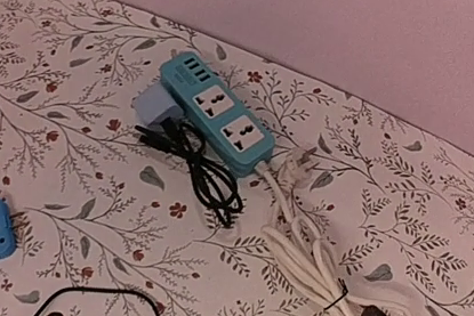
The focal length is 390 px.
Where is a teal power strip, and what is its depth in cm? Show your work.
Position in the image: (234, 132)
Opposite edges: (197, 127), (236, 96)
Size in pixels = √((236 − 197)² + (127 − 96)²) = 50 px
True size ≈ 5.5 cm
Distance from the camera = focal length × true size ÷ size in pixels = 390 × 5.5 ÷ 50 = 42.9 cm
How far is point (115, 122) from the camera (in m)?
0.44
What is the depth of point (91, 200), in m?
0.39
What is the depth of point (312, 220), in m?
0.38
